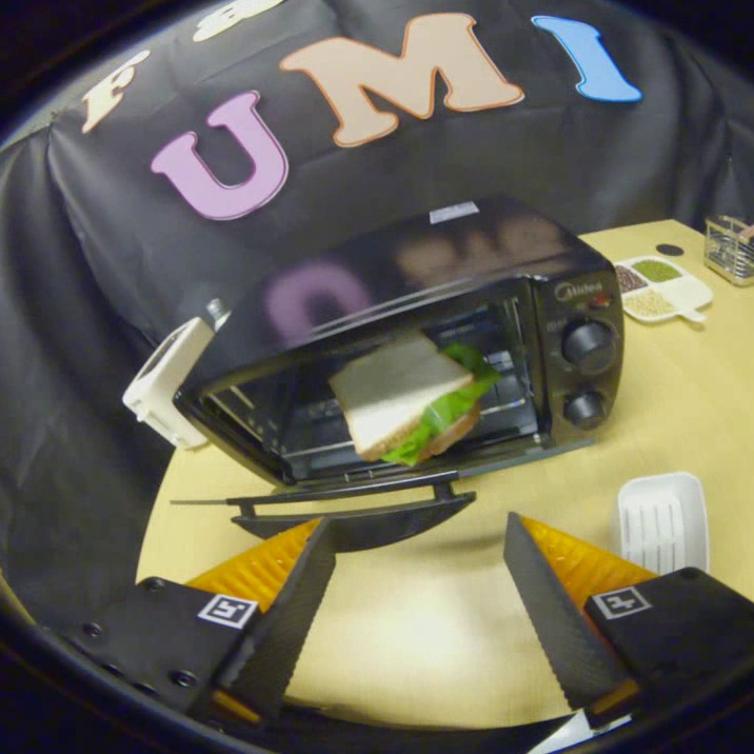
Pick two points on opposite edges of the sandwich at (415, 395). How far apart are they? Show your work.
True size: about 12.0 cm
Opposite edges: (349, 432), (484, 359)
Apparent size = sqrt((484 - 349)^2 + (432 - 359)^2) = 153 px
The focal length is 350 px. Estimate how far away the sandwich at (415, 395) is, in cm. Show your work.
Distance from the camera = focal length * true size / apparent size = 350 * 12.0 / 153 = 27.5 cm
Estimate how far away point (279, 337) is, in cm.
22.0
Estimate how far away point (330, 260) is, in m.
0.32
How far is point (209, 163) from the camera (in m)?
0.44
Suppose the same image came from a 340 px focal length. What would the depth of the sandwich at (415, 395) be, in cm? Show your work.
Distance from the camera = focal length * true size / apparent size = 340 * 12.0 / 153 = 26.7 cm
